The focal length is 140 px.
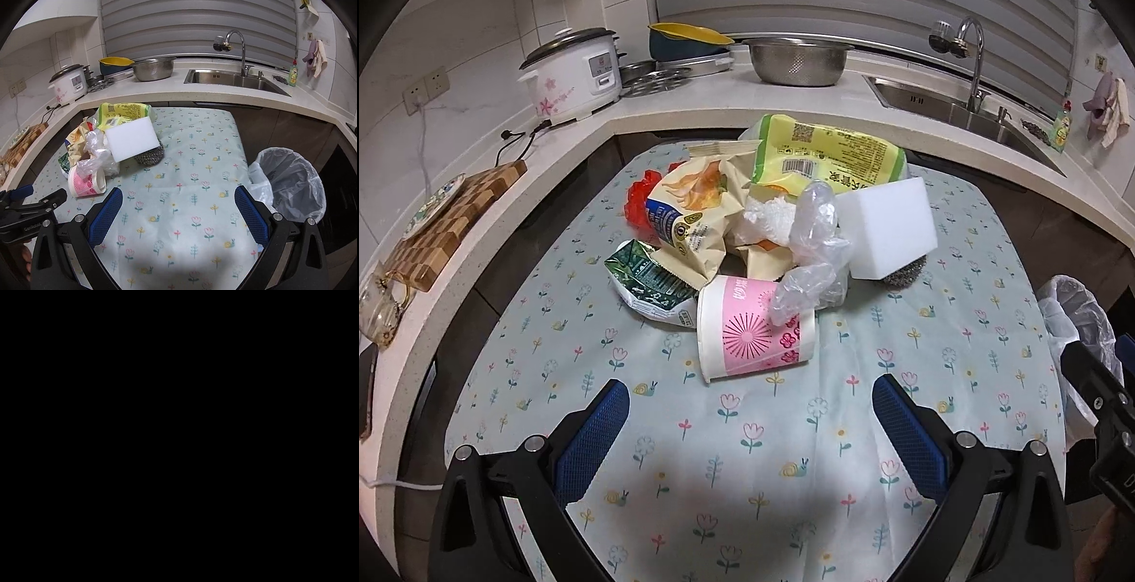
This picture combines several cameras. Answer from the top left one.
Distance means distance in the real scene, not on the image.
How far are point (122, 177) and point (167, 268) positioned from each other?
216mm

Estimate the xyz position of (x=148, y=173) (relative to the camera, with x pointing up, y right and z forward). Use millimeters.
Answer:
(-52, -69, 303)

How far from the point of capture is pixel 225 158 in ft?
1.05

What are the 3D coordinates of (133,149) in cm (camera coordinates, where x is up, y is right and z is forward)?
(0.2, -9.0, 26.6)

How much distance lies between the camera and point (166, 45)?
0.85 meters

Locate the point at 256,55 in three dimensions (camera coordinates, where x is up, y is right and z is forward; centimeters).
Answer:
(75.7, 61.6, 78.6)

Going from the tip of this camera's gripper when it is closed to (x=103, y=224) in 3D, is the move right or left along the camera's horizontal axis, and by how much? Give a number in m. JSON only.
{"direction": "left", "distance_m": 0.052}

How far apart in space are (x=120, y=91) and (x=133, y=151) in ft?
1.62

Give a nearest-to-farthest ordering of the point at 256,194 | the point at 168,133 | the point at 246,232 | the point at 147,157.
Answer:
the point at 246,232
the point at 256,194
the point at 147,157
the point at 168,133

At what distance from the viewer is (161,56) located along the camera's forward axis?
911 mm

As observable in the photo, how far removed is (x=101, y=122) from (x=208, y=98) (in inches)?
15.42

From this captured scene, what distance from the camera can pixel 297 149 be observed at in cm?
60.8

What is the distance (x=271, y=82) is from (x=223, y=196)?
2.901ft

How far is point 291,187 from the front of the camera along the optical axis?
33.5cm

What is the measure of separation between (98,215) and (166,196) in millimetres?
194

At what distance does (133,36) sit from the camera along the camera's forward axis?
795mm

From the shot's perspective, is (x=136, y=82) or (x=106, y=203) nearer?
(x=106, y=203)

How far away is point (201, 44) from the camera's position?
813 mm

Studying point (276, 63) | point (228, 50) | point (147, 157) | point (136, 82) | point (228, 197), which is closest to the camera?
point (228, 197)

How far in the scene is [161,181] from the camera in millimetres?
287

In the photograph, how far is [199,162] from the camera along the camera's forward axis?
1.043 ft

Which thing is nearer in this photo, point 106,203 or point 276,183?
point 106,203

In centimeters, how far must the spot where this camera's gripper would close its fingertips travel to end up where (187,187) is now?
14.5

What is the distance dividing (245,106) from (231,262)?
0.54 m

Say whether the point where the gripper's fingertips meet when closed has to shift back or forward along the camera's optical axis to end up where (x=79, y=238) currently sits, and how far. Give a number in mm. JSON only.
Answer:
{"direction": "back", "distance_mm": 82}

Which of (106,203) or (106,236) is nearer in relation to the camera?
(106,203)

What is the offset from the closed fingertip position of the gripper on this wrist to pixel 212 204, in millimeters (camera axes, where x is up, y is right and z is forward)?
(-64, 58, 107)
